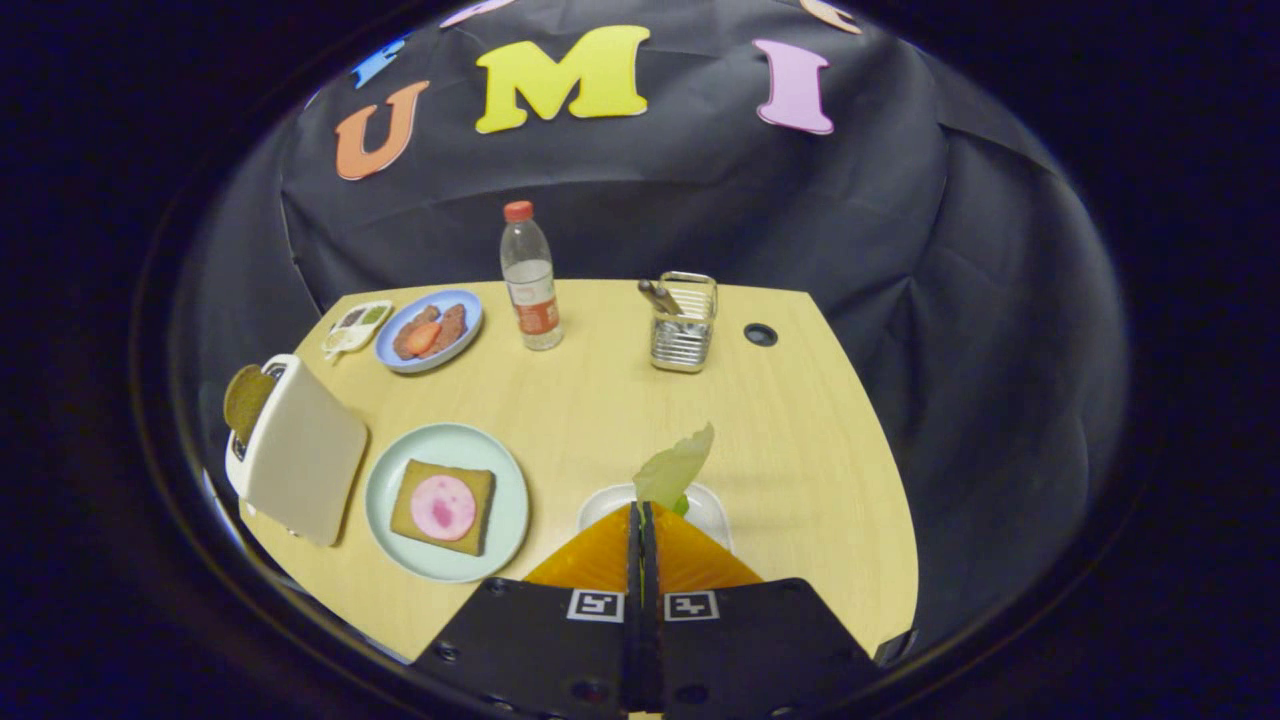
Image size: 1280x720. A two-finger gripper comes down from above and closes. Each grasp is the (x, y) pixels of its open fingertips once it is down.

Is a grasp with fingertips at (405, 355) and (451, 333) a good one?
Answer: No

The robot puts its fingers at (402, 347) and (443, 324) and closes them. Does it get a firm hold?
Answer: Yes

